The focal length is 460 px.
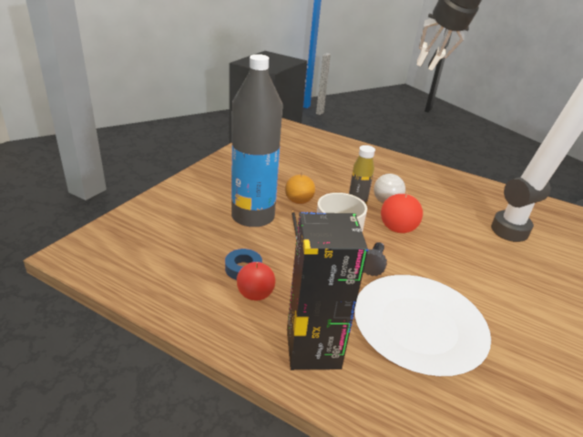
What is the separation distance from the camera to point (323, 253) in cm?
51.2

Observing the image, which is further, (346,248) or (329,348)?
(329,348)

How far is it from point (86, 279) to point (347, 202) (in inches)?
18.53

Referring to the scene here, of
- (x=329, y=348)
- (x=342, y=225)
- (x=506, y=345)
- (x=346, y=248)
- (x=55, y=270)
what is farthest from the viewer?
(x=55, y=270)

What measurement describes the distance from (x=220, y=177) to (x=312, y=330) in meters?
0.55

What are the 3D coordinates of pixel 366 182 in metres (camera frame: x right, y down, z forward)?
(0.154, -0.074, 0.943)

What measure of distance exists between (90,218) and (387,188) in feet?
6.11

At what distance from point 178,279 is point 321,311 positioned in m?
0.29

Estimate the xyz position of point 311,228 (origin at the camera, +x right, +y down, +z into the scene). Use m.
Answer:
(0.024, 0.011, 0.538)

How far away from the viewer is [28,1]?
6.509 ft

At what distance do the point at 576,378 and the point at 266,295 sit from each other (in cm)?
45.8

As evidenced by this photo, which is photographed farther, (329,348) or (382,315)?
(382,315)

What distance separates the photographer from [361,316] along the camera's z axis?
700 millimetres

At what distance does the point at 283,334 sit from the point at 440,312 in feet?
0.84

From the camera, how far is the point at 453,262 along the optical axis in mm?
851

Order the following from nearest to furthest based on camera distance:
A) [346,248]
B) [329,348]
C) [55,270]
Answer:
[346,248]
[329,348]
[55,270]

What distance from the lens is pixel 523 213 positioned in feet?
2.94

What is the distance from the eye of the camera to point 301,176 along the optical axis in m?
0.95

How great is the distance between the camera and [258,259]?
78.5 centimetres

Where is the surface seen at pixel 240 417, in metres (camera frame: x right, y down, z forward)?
(-0.169, 0.654, 1.511)

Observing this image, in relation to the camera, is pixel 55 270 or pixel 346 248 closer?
pixel 346 248

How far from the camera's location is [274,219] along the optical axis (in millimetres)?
920

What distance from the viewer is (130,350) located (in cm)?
169.9
